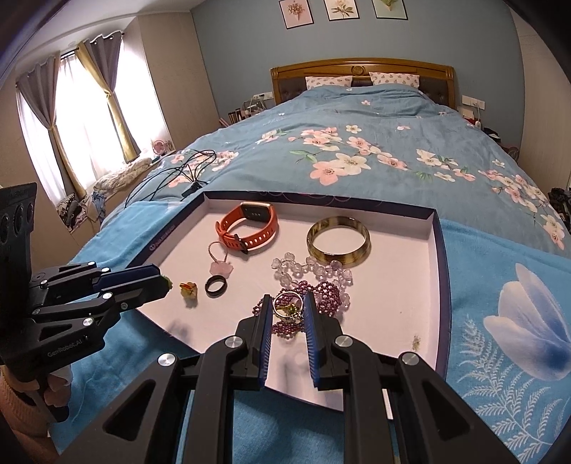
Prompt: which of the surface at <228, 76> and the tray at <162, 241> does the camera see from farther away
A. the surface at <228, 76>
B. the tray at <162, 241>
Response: A

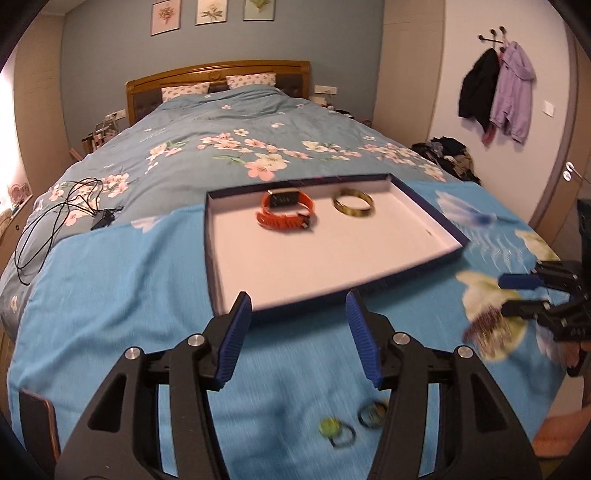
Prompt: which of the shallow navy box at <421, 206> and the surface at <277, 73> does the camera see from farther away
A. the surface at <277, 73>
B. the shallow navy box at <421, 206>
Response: A

